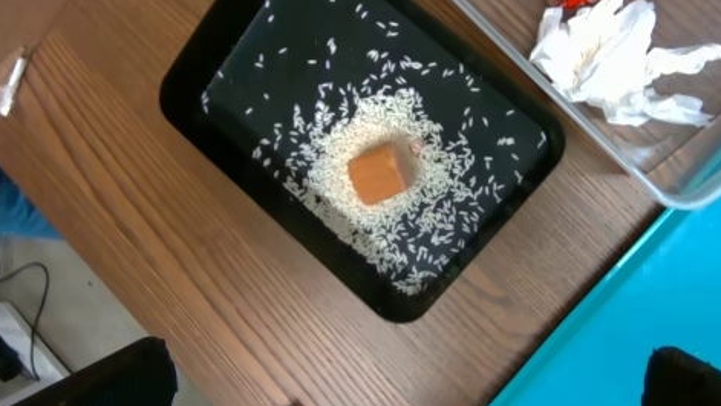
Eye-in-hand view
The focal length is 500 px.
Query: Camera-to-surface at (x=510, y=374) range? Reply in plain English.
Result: Around 0.38 metres.
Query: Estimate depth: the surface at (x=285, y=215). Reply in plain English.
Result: About 0.42 metres from the camera.
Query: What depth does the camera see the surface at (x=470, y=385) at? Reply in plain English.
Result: Close to 0.39 metres.
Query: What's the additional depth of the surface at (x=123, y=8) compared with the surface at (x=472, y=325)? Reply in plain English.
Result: 0.07 metres, approximately.
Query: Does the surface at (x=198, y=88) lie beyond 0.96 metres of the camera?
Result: No.
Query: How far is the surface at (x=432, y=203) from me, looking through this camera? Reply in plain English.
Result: Depth: 0.38 metres.
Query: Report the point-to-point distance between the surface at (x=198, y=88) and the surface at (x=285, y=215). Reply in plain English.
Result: Close to 0.13 metres.
